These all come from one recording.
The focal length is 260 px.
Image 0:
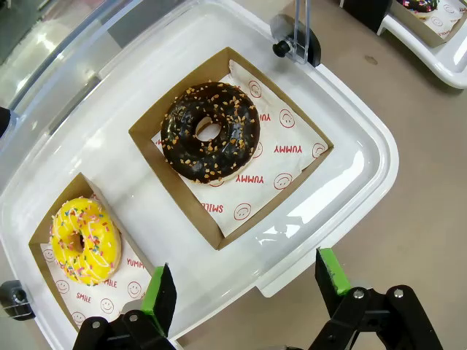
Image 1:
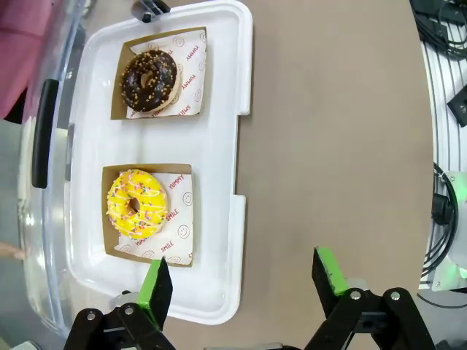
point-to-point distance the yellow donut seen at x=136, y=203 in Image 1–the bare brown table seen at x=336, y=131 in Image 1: 28.7 cm
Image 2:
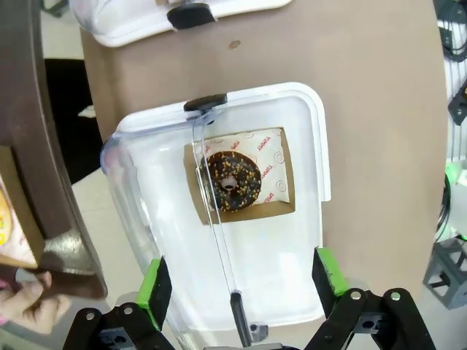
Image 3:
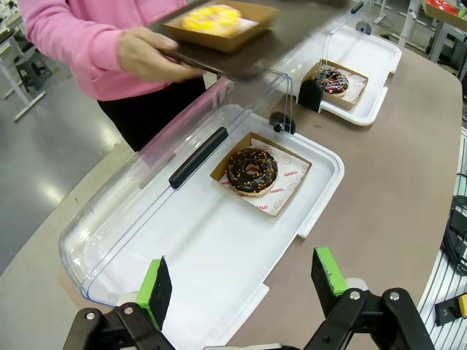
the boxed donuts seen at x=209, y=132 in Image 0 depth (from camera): 24.3 cm
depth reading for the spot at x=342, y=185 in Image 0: 22.3 cm
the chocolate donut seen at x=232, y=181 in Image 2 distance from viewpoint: 37.3 cm
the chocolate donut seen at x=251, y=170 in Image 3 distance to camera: 48.0 cm
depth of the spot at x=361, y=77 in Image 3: 59.6 cm
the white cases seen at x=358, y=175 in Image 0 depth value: 21.9 cm
